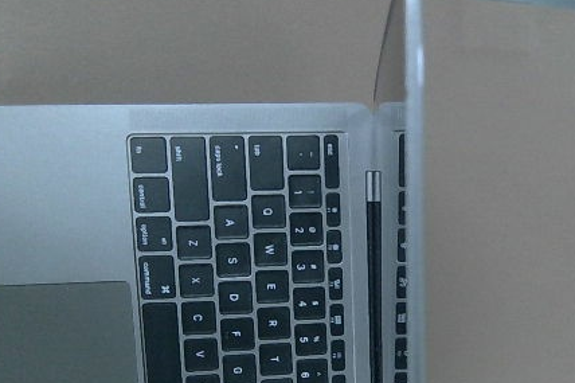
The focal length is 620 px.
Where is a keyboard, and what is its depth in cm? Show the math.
Location: (239, 214)
Endpoints: (146, 371), (347, 365)
Size in the image = √((347 - 146)² + (371 - 365)²) = 201 px
Physical size ≈ 10.0 cm
Depth = focal length × physical size / size in the image = 620 × 10.0 / 201 = 30.8 cm
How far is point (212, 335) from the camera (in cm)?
31.0
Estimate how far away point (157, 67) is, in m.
0.325
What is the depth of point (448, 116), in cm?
37.1
